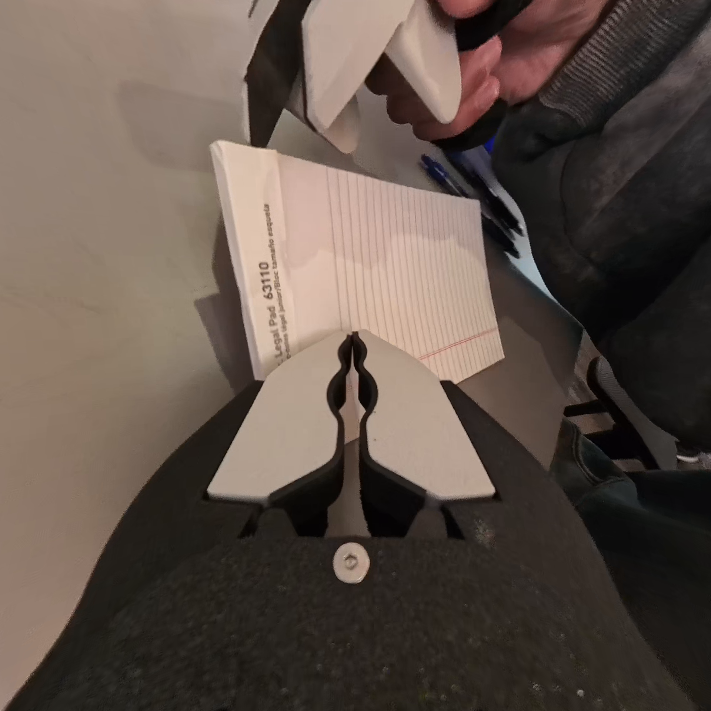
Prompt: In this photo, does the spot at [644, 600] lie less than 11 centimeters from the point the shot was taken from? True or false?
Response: false

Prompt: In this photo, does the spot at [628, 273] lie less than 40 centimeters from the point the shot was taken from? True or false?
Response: true

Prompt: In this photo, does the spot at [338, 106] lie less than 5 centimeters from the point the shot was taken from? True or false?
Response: false

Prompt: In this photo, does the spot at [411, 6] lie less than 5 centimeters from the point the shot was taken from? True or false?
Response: false

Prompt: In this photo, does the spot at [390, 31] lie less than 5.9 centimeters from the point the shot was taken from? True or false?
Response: false

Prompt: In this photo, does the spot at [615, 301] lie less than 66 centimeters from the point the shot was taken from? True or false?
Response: true

